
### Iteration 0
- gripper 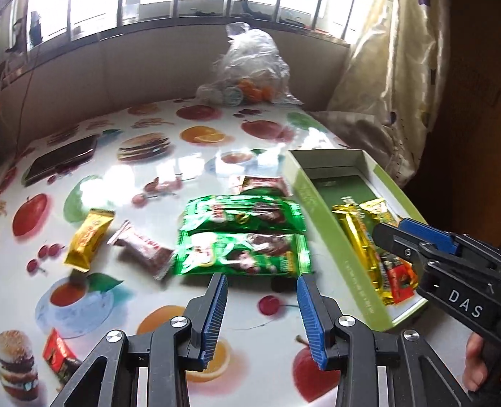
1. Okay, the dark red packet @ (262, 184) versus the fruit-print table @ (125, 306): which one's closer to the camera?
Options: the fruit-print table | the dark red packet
the fruit-print table
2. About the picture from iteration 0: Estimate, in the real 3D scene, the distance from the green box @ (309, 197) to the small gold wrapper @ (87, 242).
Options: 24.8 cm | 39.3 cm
24.8 cm
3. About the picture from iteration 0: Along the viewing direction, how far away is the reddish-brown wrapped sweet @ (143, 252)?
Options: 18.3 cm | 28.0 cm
18.3 cm

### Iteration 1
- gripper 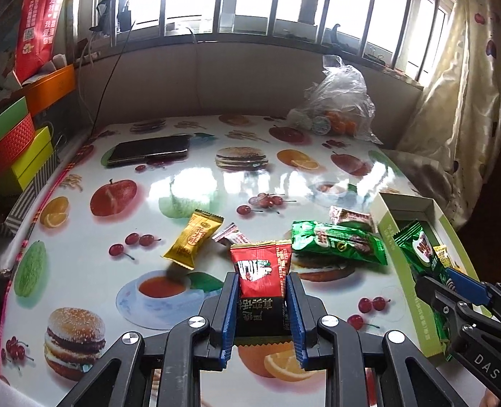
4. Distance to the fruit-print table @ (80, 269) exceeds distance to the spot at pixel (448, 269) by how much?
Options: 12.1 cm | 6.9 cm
6.9 cm
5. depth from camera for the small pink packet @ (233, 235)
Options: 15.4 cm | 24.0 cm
24.0 cm
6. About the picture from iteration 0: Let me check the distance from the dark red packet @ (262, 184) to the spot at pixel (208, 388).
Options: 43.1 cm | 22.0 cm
22.0 cm
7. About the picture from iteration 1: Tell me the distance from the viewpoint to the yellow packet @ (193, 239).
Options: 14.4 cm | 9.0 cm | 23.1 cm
23.1 cm
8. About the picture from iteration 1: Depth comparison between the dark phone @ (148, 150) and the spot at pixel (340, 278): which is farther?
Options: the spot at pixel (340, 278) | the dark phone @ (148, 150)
the dark phone @ (148, 150)
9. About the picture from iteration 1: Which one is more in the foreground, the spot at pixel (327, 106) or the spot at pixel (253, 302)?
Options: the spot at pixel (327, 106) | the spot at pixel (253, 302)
the spot at pixel (253, 302)
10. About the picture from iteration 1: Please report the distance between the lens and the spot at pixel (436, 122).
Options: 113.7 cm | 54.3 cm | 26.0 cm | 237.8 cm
54.3 cm
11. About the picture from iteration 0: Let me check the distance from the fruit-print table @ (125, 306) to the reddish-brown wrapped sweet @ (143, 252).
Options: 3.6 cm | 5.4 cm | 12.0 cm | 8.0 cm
5.4 cm
